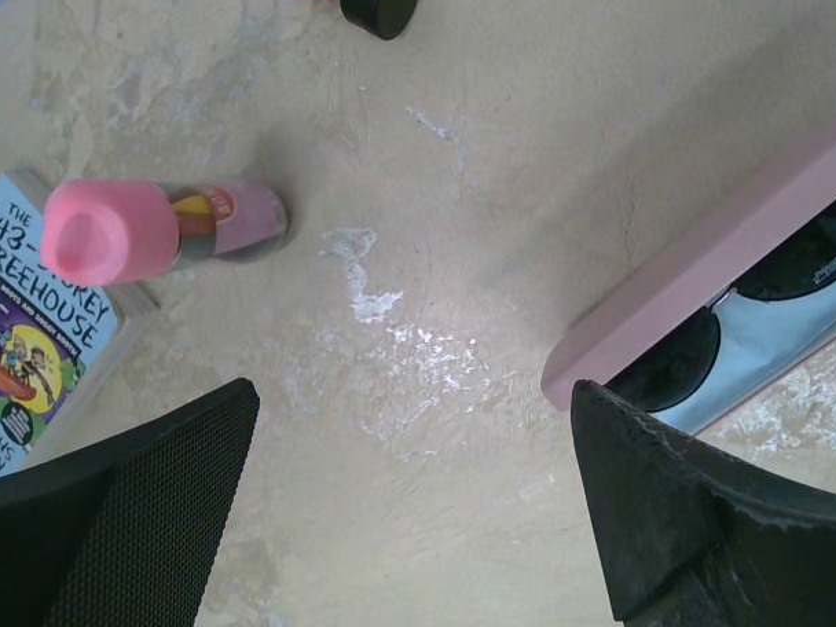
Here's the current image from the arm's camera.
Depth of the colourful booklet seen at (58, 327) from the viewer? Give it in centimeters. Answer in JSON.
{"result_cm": 34.9}

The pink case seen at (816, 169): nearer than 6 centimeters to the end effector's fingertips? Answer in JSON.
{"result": false}

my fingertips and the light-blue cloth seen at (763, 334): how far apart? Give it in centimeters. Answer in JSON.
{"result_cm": 20.5}

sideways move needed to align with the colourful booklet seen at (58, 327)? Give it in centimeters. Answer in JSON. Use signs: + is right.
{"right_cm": -24.4}

